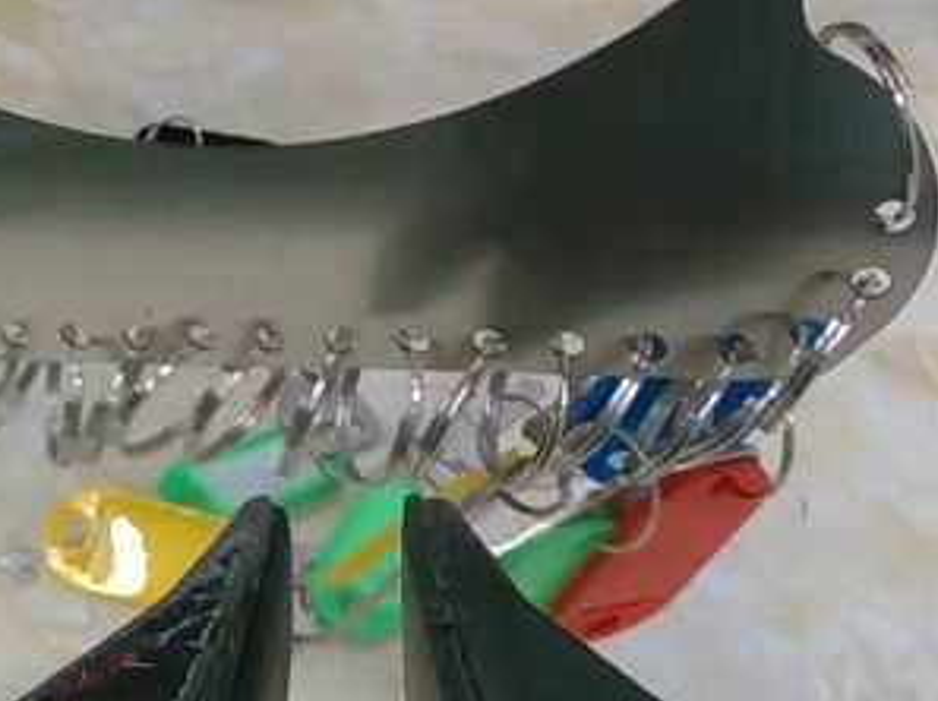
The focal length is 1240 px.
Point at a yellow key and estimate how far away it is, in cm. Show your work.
Position in the image: (121, 547)
Endpoints: (114, 598), (141, 498)
Span in pixels = sqrt((141 - 114)^2 + (598 - 498)^2) = 104 px
Actual span ≈ 2.1 cm
Depth = focal length * actual span / span in pixels = 1240 * 2.1 / 104 = 25.0 cm
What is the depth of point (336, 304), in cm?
15.7
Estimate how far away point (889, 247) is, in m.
0.133
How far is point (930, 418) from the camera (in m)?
0.382
